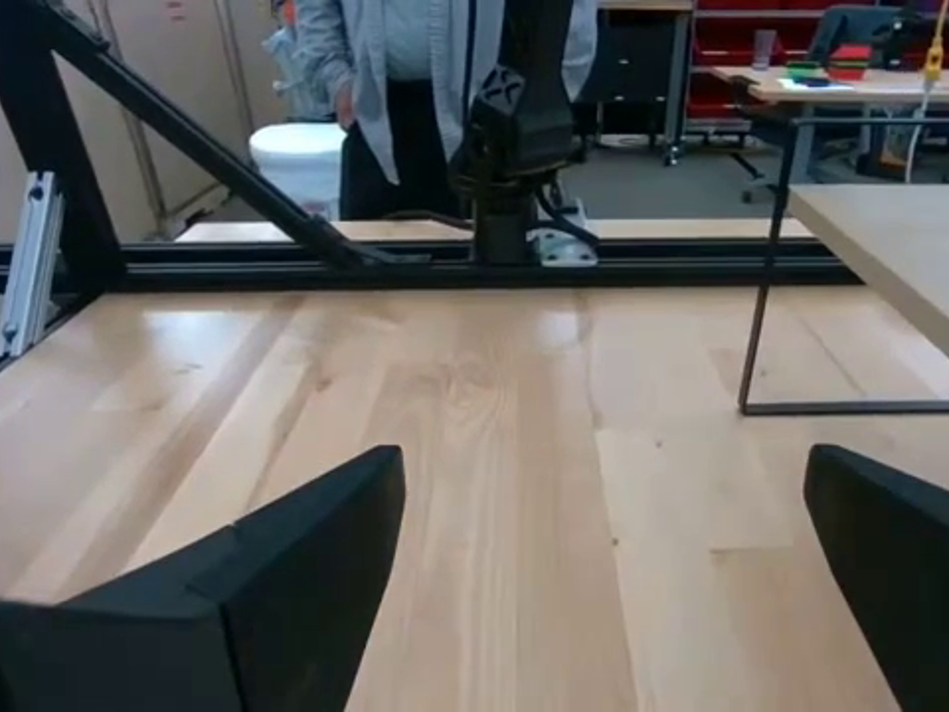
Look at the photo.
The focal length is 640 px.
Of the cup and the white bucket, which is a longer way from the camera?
cup

